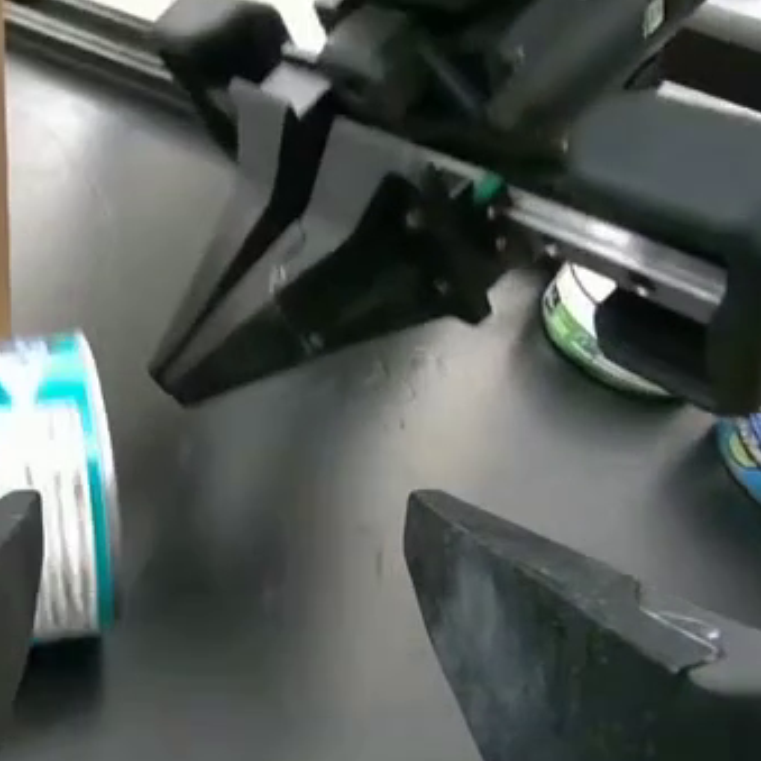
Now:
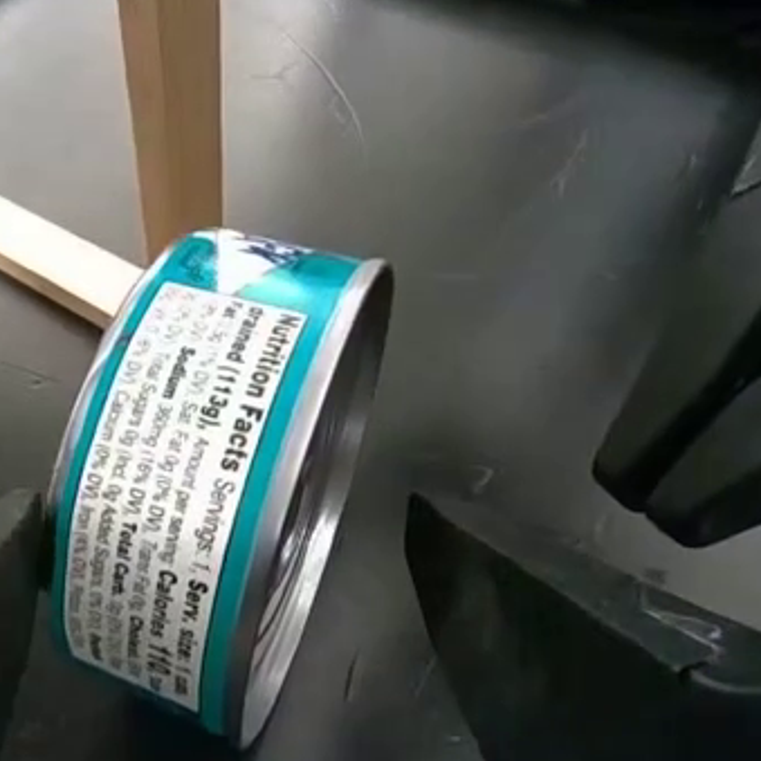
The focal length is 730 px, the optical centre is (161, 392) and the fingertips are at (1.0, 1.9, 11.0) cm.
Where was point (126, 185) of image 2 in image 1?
out of view
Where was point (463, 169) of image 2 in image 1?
[185, 255]
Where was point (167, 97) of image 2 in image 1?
out of view
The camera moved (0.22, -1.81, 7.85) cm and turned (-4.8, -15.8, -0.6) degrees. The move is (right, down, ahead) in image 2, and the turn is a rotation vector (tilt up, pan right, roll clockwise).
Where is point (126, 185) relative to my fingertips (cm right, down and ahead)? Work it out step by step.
In image 1: out of view, so can't triangulate
Depth ≈ 25.6 cm
Right of the camera = (x − centre x) × depth ÷ focal length = (126 − 161) × 25.6 ÷ 730 = -1.2 cm
Down from the camera = (y − centre y) × depth ÷ focal length = (185 − 392) × 25.6 ÷ 730 = -7.3 cm
Offset = (right, down, depth) − fingertips = (-1.2, -7.3, 25.6) − (1.0, 1.9, 11.0) = (-2.2, -9.2, 14.6) cm
Would closing now pinch that exact spot? no
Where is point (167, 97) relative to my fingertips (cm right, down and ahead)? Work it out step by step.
In image 1: out of view, so can't triangulate
Depth ≈ 13.6 cm
Right of the camera = (x − centre x) × depth ÷ focal length = (167 − 161) × 13.6 ÷ 730 = 0.1 cm
Down from the camera = (y − centre y) × depth ÷ focal length = (97 − 392) × 13.6 ÷ 730 = -5.5 cm
Offset = (right, down, depth) − fingertips = (0.1, -5.5, 13.6) − (1.0, 1.9, 11.0) = (-0.9, -7.4, 2.6) cm
Would closing now pinch that exact spot? no
